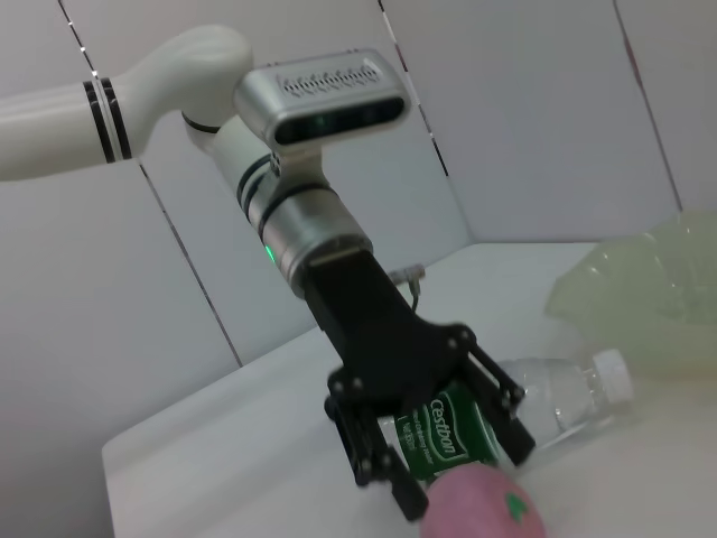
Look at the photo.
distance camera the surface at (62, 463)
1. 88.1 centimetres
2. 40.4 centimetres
1. 88.1 centimetres
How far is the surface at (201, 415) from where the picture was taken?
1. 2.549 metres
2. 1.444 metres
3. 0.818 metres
3. 0.818 metres
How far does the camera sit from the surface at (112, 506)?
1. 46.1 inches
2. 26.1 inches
2. 26.1 inches
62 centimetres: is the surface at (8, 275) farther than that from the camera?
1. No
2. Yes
2. Yes
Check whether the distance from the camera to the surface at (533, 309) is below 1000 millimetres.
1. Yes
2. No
1. Yes
